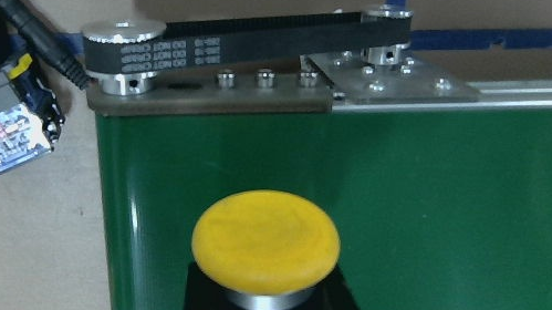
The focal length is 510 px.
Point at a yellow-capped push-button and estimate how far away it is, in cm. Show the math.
Pixel: (261, 243)
Edge pixels: (191, 243), (339, 243)
Apparent span = 339 − 191 = 148 px
True span ≈ 4.0 cm
Distance = focal length × true span / apparent span = 510 × 4.0 / 148 = 13.8 cm
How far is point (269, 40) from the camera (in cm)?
17.7
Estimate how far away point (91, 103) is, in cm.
16.9
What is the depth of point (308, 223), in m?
0.14
